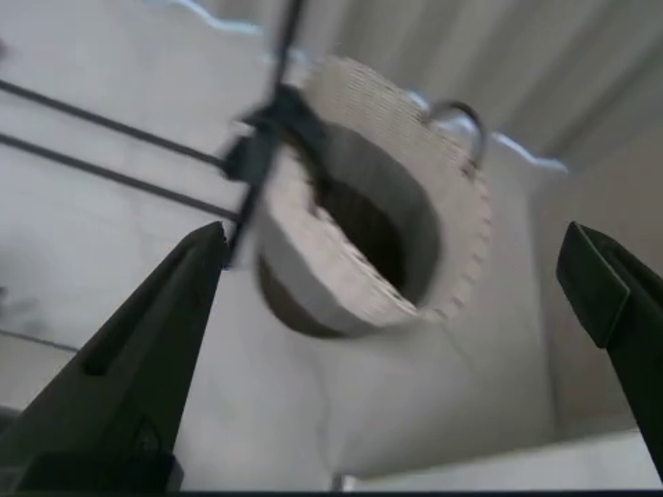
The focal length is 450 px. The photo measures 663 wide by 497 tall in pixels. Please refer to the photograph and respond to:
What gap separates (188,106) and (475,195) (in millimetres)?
847

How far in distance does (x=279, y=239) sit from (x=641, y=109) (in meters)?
1.29

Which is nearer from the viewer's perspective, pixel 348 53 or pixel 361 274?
pixel 361 274

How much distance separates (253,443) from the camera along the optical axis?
0.90 m

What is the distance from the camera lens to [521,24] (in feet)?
3.92

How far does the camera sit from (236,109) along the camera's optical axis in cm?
128.4

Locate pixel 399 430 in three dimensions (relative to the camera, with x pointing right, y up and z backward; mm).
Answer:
(156, -410, -995)

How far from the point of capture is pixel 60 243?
0.97 m

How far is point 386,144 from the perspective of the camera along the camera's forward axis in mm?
925

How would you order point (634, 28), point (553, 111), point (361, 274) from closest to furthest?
point (361, 274), point (634, 28), point (553, 111)

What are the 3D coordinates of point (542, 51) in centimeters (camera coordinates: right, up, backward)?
(60.7, 56.7, -123.8)

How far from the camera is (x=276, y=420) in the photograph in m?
0.93

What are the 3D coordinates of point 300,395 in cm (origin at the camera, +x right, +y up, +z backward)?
(-6.6, -31.8, -96.8)

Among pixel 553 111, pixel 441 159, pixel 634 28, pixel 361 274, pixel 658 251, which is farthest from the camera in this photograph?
pixel 553 111

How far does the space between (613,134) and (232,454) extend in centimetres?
151.8

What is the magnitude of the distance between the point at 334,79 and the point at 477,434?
86.4cm

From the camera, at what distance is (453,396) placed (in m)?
1.07

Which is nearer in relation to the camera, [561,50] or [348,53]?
[561,50]

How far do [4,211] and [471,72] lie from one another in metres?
1.27

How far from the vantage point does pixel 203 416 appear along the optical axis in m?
0.90

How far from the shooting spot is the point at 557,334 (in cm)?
119.5

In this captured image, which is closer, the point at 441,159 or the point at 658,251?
the point at 441,159

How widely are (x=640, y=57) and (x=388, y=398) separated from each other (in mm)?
1197
